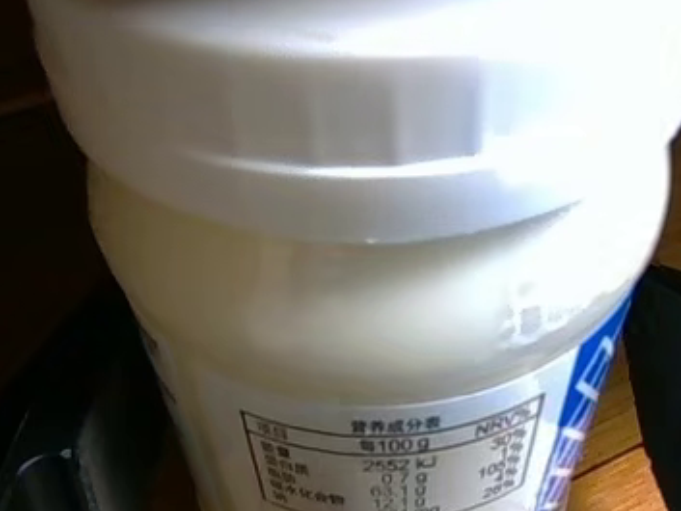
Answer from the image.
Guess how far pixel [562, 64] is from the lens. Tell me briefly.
About 2.0 inches from the camera.
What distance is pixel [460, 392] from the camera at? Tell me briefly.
Pixel [460, 392] sits about 2.6 inches away.
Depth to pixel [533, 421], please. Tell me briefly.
It's roughly 2.8 inches from the lens.
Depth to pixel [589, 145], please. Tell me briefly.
Roughly 2.2 inches from the viewpoint.
